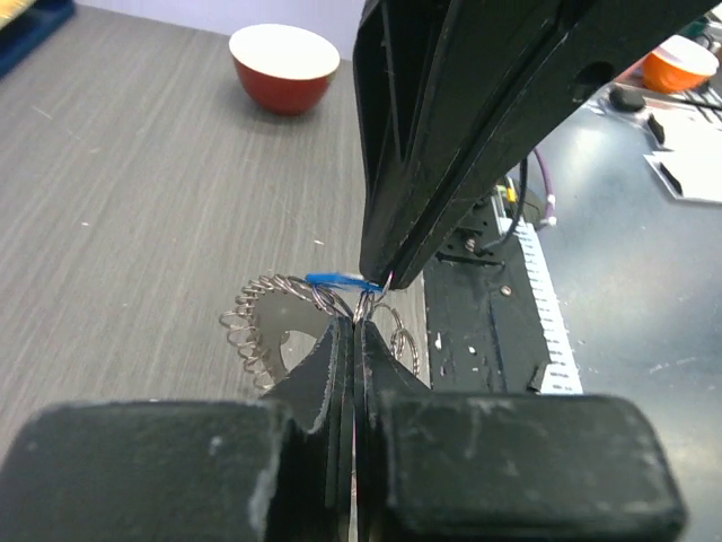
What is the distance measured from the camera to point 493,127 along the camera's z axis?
0.338 ft

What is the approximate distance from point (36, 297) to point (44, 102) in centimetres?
24.7

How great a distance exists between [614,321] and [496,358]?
136 mm

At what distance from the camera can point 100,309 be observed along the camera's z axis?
31.9 cm

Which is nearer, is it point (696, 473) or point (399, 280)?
point (399, 280)

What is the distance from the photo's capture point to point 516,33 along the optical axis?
0.087 metres

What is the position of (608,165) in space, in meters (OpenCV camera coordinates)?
(0.323, -0.141, 0.575)

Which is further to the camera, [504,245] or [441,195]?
[504,245]

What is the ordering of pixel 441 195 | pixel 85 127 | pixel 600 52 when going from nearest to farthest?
pixel 600 52 < pixel 441 195 < pixel 85 127

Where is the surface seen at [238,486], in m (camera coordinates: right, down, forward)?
(-0.009, 0.015, 0.030)

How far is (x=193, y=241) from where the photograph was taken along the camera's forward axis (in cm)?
37.3

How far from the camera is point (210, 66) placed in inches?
21.38

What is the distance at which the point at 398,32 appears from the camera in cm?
11.8

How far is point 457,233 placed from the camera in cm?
43.1

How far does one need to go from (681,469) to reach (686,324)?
0.505 feet

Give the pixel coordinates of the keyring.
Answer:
(251,328)

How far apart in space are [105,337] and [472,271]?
304 mm

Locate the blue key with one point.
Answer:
(336,280)

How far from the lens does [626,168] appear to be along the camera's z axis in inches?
22.71
